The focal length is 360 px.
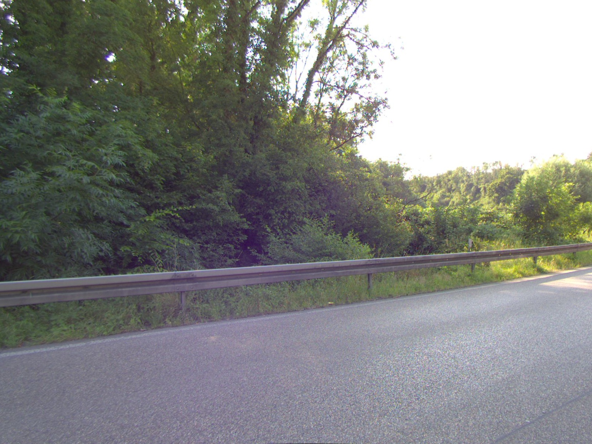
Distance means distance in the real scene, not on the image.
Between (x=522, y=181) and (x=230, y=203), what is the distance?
14.7 m

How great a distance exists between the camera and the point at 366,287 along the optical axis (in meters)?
7.83

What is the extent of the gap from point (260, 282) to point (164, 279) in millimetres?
1878

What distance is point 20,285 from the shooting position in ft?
15.9

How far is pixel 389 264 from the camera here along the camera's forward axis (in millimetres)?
8107

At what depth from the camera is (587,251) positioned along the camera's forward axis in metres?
16.9

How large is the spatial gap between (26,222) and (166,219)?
5.58 meters

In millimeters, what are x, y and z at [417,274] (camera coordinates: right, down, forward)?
(3168, 1312, 9344)

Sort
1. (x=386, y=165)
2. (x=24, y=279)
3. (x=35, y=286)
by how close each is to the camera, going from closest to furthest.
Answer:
(x=35, y=286)
(x=24, y=279)
(x=386, y=165)

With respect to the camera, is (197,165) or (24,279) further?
(197,165)

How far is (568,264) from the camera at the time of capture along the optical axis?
42.9 ft

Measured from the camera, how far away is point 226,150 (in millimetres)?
13823

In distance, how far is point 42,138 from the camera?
339 inches

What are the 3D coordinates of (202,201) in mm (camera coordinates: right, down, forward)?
(-2919, -618, 11649)

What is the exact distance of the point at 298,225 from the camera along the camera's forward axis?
1344 cm

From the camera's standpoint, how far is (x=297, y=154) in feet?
49.3

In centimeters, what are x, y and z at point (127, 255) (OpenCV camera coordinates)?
(-389, 74, 861)

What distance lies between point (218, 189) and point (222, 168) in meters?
2.34

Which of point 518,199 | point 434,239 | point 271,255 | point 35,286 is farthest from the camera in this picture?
point 434,239

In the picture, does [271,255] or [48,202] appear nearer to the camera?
[48,202]

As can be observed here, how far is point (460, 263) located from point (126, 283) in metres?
8.63

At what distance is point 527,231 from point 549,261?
214 inches

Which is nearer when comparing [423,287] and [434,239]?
[423,287]
